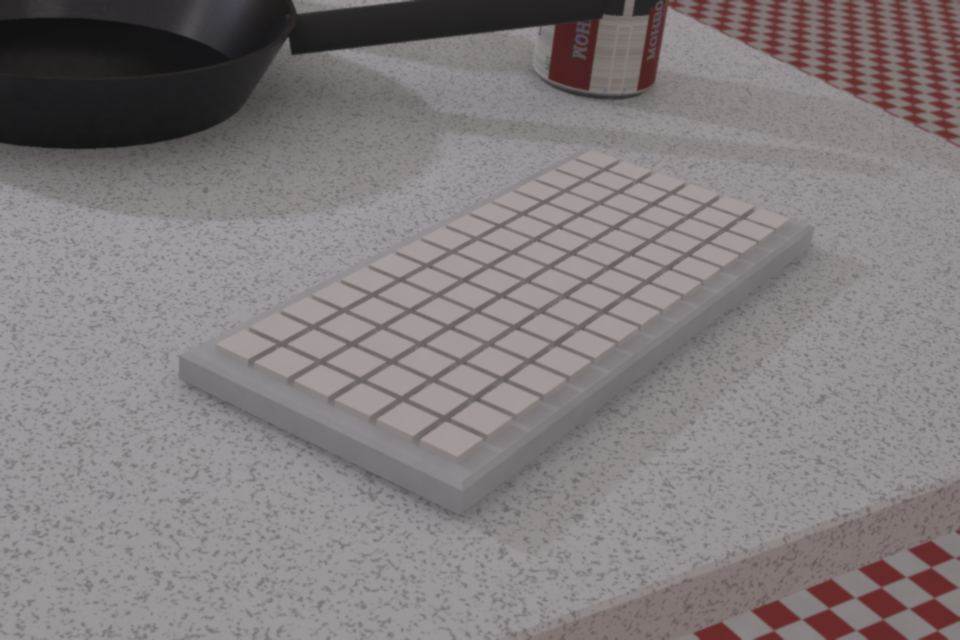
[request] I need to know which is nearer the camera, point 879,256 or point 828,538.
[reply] Point 828,538.
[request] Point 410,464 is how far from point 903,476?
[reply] 191 mm.
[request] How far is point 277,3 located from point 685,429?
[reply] 402 mm.
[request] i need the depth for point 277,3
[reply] 893 mm.
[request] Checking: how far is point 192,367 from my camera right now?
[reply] 598 mm.
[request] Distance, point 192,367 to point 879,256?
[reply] 356 mm.
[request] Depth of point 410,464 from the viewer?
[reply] 552 mm.
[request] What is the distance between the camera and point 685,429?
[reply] 616 mm.
